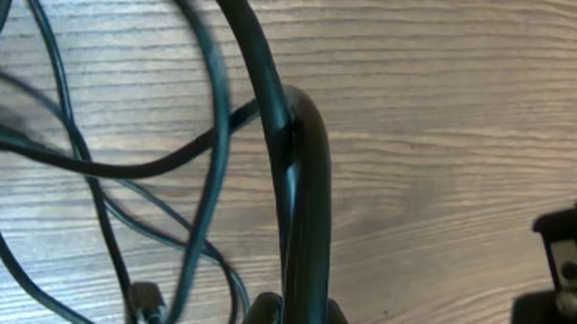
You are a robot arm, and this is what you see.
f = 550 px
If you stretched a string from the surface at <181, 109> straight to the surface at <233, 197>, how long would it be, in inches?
2.9
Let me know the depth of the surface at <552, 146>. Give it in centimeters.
54.5
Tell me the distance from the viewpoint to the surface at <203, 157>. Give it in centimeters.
35.6
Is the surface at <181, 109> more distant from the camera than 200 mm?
Yes.
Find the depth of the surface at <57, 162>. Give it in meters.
0.312
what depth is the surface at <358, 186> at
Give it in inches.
16.8
